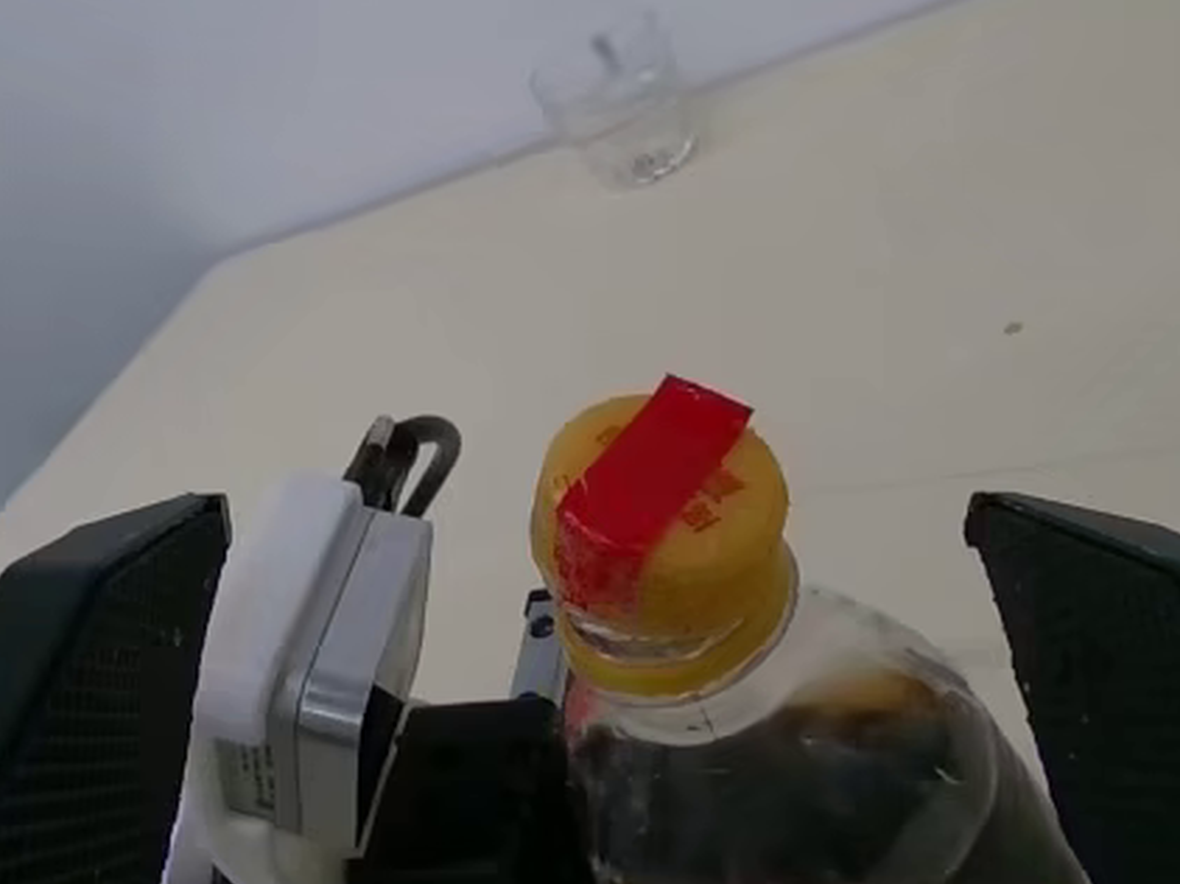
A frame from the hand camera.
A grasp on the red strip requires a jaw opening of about 10 mm.
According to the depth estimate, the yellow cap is 112 mm from the camera.
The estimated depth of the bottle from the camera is 131 mm.
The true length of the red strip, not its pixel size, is 28 mm.
